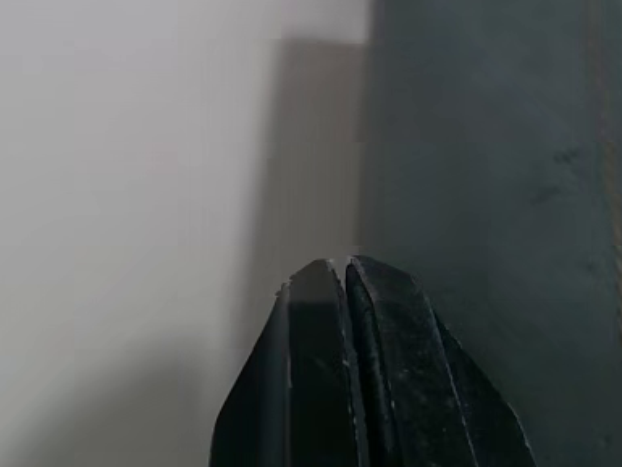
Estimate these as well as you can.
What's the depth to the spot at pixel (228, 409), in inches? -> 3 inches
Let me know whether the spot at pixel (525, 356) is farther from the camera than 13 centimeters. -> no
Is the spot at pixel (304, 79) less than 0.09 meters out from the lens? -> no
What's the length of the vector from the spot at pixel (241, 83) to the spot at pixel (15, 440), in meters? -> 0.09 meters
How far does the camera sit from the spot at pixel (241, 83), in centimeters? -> 15 centimeters
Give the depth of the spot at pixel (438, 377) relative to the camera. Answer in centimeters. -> 7 centimeters
